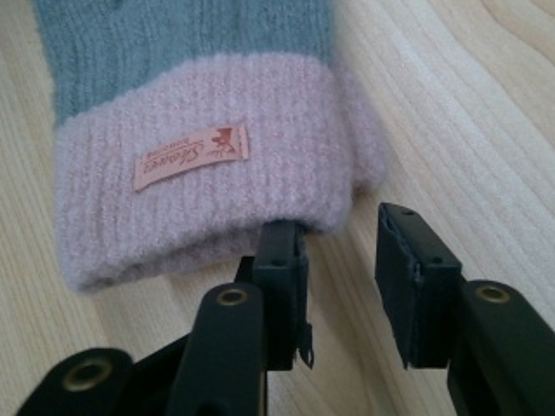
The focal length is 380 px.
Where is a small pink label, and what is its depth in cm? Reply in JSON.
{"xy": [191, 156], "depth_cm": 10.1}
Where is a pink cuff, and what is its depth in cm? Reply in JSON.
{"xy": [200, 207], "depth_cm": 9.7}
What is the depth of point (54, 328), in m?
0.13
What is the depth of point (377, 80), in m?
0.14
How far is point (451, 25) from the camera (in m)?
0.14
